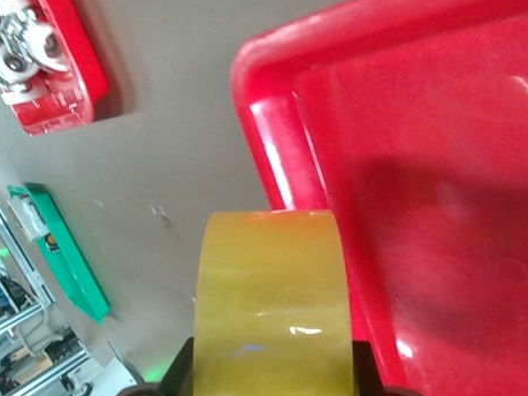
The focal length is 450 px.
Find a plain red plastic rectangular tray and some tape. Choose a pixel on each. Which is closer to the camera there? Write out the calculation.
Plain red plastic rectangular tray: at (477, 111), depth ≈ 18.9 cm
Tape: at (274, 381), depth ≈ 13.6 cm
Comparison: 13.6 < 18.9
Closer to the camera: tape
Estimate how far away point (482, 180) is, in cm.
20.3
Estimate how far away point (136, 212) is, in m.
0.559
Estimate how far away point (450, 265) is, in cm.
23.9
